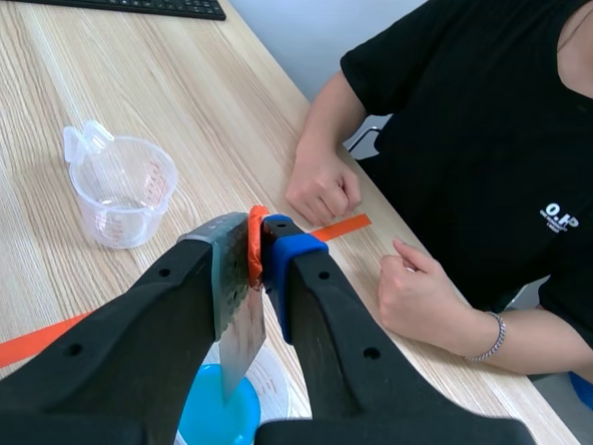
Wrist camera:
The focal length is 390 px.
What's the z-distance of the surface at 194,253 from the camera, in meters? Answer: ~0.10 meters
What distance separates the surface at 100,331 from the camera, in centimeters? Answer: ~7 centimeters
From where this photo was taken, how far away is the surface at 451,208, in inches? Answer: ~23 inches
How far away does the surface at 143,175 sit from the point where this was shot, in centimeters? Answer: ~42 centimeters
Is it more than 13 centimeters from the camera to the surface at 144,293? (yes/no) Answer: no
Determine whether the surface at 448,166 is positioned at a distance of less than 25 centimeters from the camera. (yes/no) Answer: no
